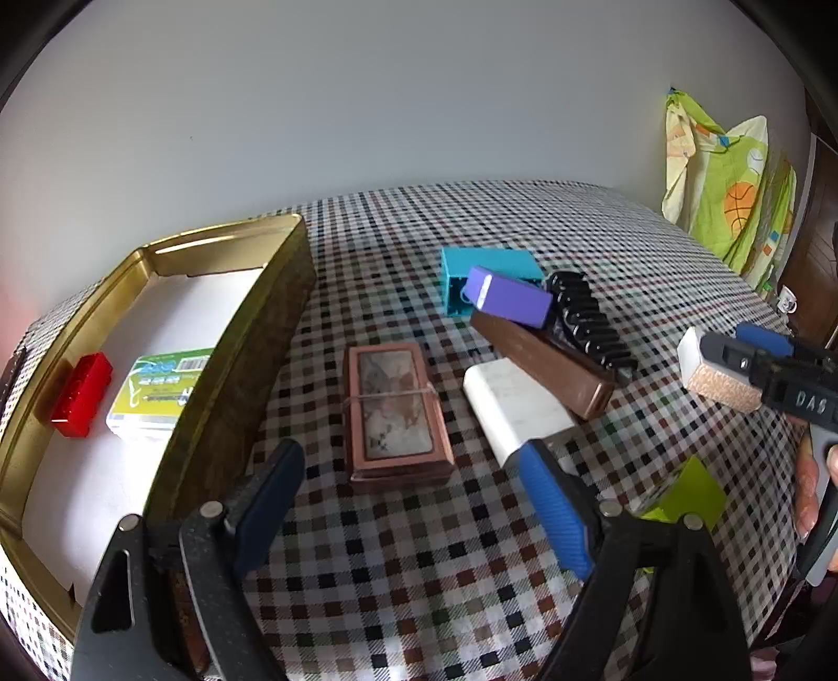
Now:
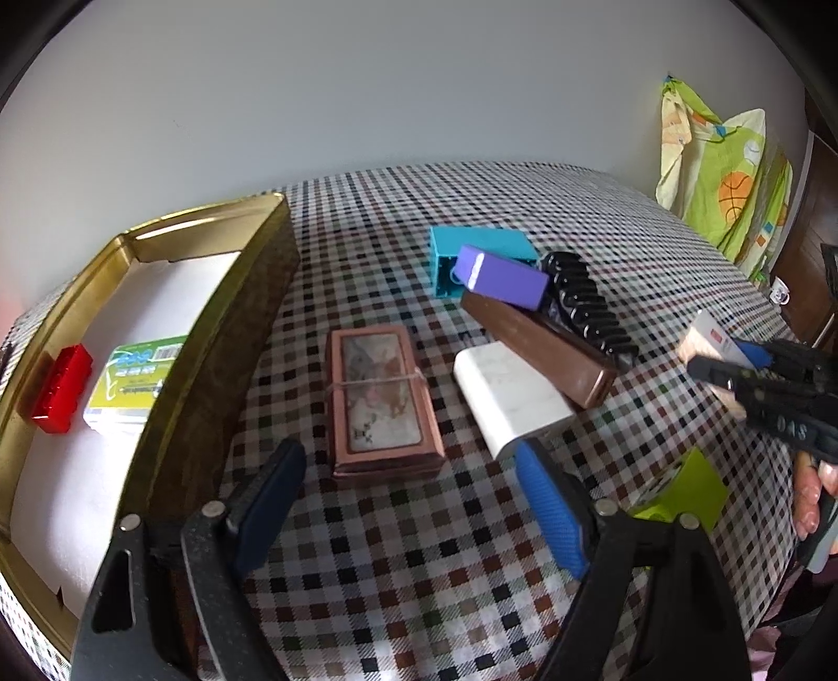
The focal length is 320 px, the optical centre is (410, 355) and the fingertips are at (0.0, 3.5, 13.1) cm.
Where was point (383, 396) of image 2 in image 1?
[397, 408]
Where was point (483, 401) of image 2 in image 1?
[490, 413]
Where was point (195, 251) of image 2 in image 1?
[213, 267]
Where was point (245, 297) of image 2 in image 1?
[266, 313]
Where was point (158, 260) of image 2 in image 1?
[177, 274]
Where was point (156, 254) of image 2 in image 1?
[175, 269]
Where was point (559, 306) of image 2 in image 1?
[562, 323]
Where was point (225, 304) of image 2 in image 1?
[249, 320]
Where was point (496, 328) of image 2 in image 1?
[503, 345]
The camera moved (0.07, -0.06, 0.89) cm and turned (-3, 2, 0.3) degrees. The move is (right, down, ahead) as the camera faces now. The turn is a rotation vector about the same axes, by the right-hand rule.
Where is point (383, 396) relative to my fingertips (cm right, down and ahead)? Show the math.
Match in image 1: (397, 408)
Lens distortion: small
Corrected for the turn = (397, 408) rotated by (3, -2, -0.3) degrees = (386, 391)
Shift in y = 391 - 396 = -5 px, too small to triangulate
Estimated depth: about 11.3 cm
Right of the camera = (x - centre x) * depth / focal length = (383 - 410) * 11.3 / 320 = -1.0 cm
Down from the camera = (y - centre y) * depth / focal length = (396 - 355) * 11.3 / 320 = 1.4 cm
Offset = (right, down, depth) - fingertips = (-1.0, 1.4, 11.3) - (0.0, 3.5, 13.1) = (-1.0, -2.1, -1.8) cm
Between the fingers? no
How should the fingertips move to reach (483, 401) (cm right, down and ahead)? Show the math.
Match in image 1: (490, 413)
Lens distortion: small
Corrected for the turn = (490, 413) rotated by (3, -2, -0.3) degrees = (478, 395)
Shift in y = 395 - 401 = -6 px, too small to triangulate
Estimated depth: about 11.1 cm
Right of the camera = (x - centre x) * depth / focal length = (483 - 410) * 11.1 / 320 = 2.5 cm
Down from the camera = (y - centre y) * depth / focal length = (401 - 355) * 11.1 / 320 = 1.6 cm
Offset = (right, down, depth) - fingertips = (2.5, 1.6, 11.1) - (0.0, 3.5, 13.1) = (2.5, -1.9, -2.0) cm
Between the fingers? no
